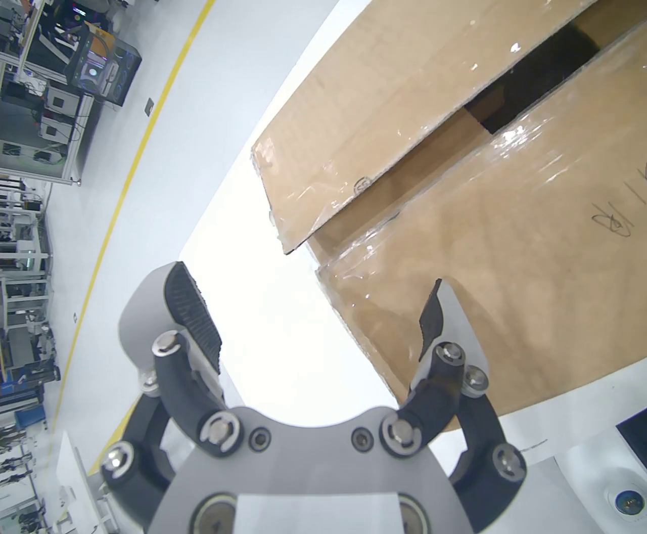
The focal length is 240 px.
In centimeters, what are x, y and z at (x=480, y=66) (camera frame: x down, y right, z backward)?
(-10.5, 8.6, -11.5)

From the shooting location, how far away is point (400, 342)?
14.2 cm

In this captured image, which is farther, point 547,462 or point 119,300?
point 119,300

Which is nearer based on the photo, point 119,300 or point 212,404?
point 212,404

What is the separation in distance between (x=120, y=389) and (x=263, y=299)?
2501 millimetres

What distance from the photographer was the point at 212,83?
138.6 cm

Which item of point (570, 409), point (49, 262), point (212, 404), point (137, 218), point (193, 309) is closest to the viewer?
point (212, 404)

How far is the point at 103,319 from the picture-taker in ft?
7.16

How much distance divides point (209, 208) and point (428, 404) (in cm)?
51.2

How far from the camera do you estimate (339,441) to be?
5.6 centimetres

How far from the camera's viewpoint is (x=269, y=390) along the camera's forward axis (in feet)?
1.37

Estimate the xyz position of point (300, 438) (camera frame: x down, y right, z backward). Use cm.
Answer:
(4.1, -0.3, -5.7)

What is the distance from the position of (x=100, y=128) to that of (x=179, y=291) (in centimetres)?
323.6

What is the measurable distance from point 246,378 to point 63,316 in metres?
3.89

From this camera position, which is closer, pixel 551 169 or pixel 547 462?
pixel 551 169

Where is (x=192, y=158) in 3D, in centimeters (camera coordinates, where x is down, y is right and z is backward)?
(-69.5, -76.0, -147.9)

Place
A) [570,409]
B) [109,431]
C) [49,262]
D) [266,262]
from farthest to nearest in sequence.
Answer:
[49,262] → [109,431] → [266,262] → [570,409]

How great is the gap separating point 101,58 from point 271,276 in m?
2.56

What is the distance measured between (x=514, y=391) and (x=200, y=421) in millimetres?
144

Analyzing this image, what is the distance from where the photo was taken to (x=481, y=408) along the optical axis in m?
0.07

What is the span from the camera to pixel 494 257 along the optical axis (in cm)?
11.2

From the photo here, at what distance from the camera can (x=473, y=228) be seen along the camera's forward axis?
0.12 m

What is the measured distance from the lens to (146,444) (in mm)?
65
